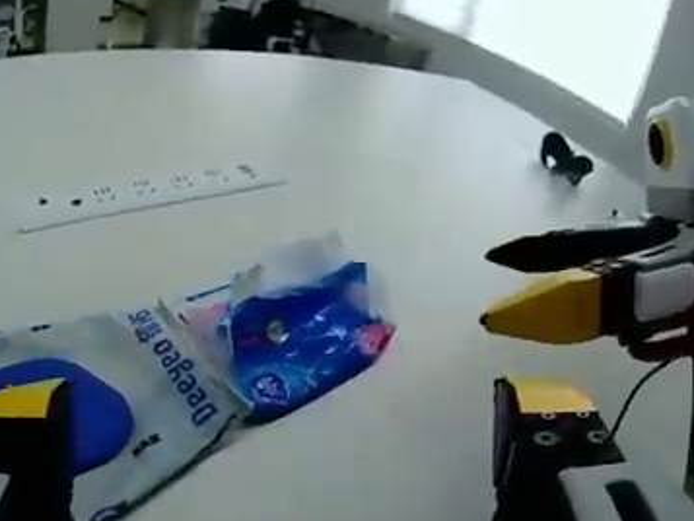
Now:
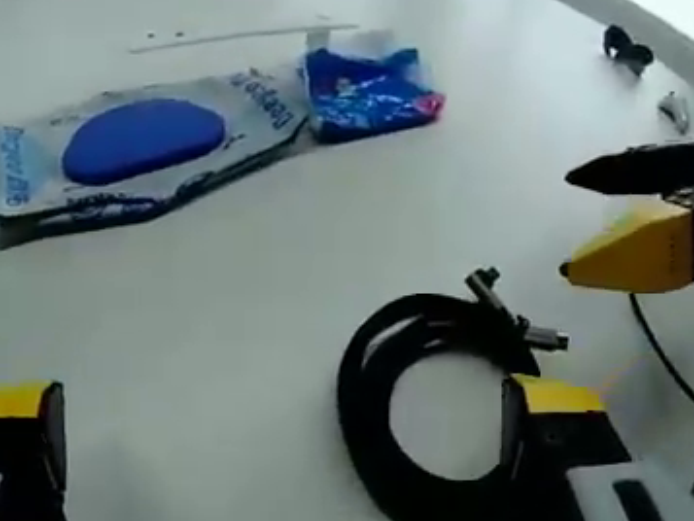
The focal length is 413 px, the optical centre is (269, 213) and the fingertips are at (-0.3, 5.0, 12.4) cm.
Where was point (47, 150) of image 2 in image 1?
out of view
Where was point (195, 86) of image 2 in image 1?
[93, 331]
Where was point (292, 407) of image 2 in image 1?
out of view
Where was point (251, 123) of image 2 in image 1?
[165, 412]
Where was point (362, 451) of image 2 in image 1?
out of view
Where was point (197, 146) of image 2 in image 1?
[102, 451]
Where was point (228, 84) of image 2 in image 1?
[133, 333]
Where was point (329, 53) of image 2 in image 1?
[260, 298]
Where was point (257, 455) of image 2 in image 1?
out of view
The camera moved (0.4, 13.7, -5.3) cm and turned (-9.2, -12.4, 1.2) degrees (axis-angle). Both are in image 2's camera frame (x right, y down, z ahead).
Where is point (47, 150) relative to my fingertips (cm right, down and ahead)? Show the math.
Match in image 1: out of view, so can't triangulate
Estimated depth ≈ 24.7 cm
Right of the camera ≈ -15.0 cm
Down from the camera ≈ -4.2 cm
Offset = (right, down, depth) - fingertips = (-15.0, -4.2, 24.7) - (-0.3, 5.0, 12.4) = (-14.7, -9.2, 12.3) cm
Would closing now pinch that exact spot? no
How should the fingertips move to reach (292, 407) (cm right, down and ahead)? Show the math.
Match in image 1: out of view, so can't triangulate
Estimated depth ≈ 15.3 cm
Right of the camera ≈ 0.9 cm
Down from the camera ≈ 7.8 cm
Offset = (right, down, depth) - fingertips = (0.9, 7.8, 15.3) - (-0.3, 5.0, 12.4) = (1.2, 2.8, 2.9) cm
Would closing now pinch that exact spot? no
